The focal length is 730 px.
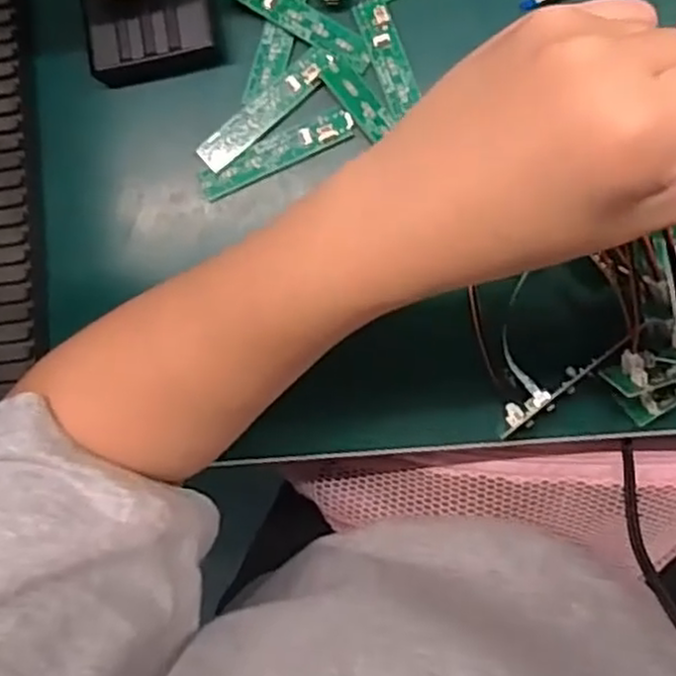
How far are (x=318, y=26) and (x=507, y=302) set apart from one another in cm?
17.2

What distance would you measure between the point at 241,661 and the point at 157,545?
4.9cm

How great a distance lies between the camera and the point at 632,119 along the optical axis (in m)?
0.15

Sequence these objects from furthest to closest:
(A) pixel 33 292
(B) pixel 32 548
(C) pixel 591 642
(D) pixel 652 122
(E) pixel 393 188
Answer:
(A) pixel 33 292
(C) pixel 591 642
(B) pixel 32 548
(E) pixel 393 188
(D) pixel 652 122

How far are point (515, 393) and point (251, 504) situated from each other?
271 millimetres

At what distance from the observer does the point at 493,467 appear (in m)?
0.40

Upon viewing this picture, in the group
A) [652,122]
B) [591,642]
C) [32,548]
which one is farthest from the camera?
[591,642]

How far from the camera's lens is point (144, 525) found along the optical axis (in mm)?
264

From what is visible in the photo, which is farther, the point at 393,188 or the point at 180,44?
the point at 180,44

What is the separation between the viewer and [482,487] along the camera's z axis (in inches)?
16.03

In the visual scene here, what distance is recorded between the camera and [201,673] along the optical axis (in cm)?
26.0

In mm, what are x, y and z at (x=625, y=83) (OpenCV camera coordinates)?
(64, -57, 155)

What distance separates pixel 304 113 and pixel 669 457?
27.1 cm

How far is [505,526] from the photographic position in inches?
15.61

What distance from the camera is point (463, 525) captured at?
0.40 meters

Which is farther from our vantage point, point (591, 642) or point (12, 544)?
point (591, 642)

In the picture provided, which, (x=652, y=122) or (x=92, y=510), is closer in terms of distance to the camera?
(x=652, y=122)

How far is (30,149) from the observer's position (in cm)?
37.3

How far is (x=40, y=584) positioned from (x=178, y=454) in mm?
78

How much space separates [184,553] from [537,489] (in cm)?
20.0

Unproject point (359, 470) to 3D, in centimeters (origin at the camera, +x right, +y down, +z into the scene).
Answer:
(1.3, 7.4, 43.0)

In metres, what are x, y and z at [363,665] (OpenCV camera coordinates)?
(0.009, 0.105, 0.251)

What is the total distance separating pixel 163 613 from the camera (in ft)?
0.90
